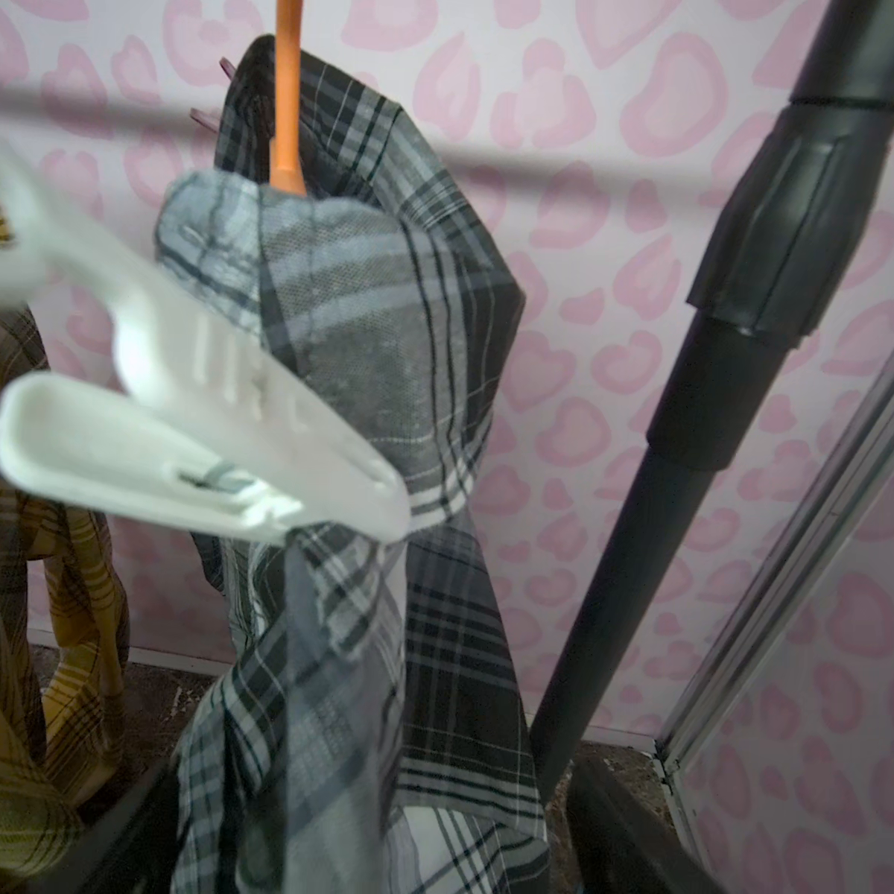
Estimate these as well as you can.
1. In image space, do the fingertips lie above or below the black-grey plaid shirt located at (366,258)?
below
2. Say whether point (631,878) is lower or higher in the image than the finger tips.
lower
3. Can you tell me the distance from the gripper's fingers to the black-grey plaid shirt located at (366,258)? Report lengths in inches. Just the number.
3
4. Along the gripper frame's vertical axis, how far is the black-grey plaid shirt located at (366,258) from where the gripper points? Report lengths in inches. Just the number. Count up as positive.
3
